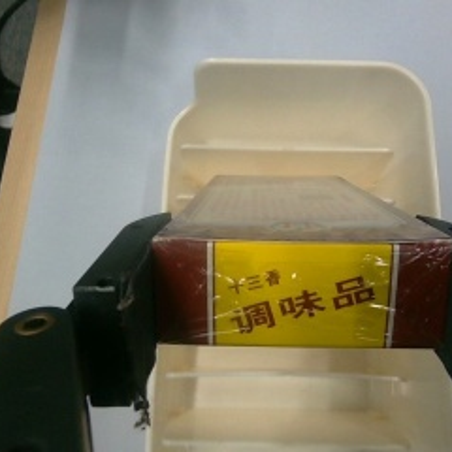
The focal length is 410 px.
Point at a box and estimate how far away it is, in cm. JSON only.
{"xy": [298, 266], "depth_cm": 7.8}
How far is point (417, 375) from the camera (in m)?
0.20
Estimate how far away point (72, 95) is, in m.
0.31
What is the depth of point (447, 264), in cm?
7.9
